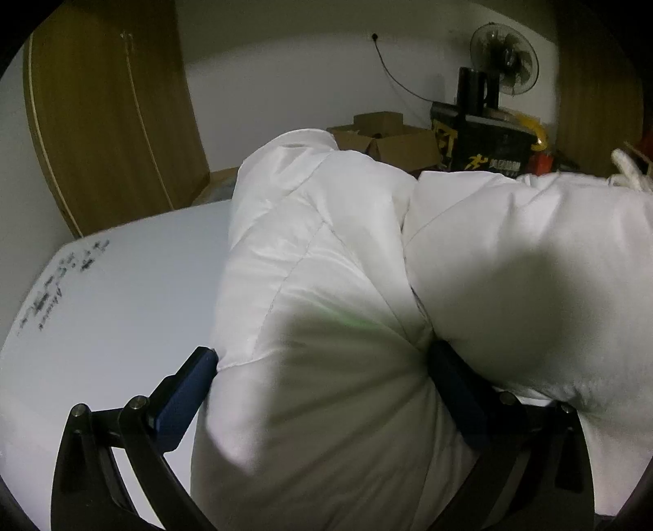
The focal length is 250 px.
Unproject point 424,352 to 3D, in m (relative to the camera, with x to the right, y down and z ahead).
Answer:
(0.048, 0.037, 0.107)

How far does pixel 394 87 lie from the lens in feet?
3.800

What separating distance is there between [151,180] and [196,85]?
79.0 cm

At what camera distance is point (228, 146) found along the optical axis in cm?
143.2

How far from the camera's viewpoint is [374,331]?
0.342 feet

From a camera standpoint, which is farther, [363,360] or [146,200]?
[146,200]

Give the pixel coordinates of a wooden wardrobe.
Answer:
[106, 122]

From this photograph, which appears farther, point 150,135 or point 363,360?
point 150,135

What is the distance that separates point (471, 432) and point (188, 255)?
0.898 feet

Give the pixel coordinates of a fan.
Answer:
[504,56]

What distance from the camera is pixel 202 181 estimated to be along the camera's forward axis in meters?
1.406

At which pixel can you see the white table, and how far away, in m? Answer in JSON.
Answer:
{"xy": [122, 294], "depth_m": 0.208}

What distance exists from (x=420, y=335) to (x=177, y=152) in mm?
1465

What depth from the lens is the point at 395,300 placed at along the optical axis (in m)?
0.109

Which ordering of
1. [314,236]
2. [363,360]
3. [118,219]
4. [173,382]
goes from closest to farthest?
[173,382] < [363,360] < [314,236] < [118,219]

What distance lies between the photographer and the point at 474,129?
926mm

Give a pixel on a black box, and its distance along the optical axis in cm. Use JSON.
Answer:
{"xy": [482, 138], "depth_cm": 94.8}

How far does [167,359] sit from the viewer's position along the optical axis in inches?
6.11

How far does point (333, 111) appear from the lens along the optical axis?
1296 millimetres

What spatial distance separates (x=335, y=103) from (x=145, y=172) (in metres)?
1.118

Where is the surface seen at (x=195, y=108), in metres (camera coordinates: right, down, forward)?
(-0.817, -1.071, 1.212)
